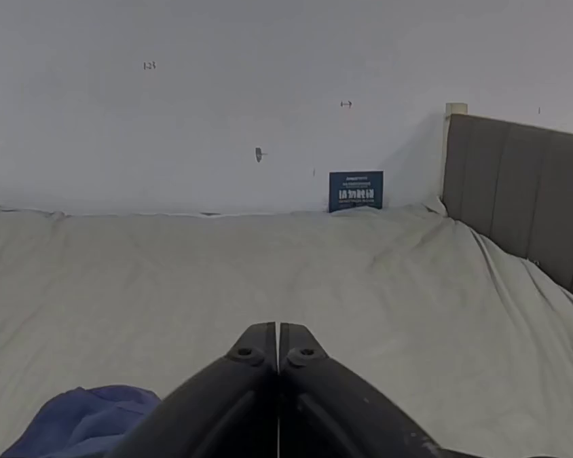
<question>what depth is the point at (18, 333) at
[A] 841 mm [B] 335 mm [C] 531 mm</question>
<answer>[C]</answer>
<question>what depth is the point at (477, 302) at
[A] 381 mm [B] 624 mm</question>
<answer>[B]</answer>
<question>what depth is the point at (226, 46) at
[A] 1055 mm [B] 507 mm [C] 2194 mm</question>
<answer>[A]</answer>
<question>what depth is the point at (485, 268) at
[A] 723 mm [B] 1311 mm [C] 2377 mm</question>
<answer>[A]</answer>
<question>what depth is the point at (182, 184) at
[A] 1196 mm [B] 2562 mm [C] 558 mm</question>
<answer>[A]</answer>
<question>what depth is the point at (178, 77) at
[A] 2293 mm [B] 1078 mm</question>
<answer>[B]</answer>
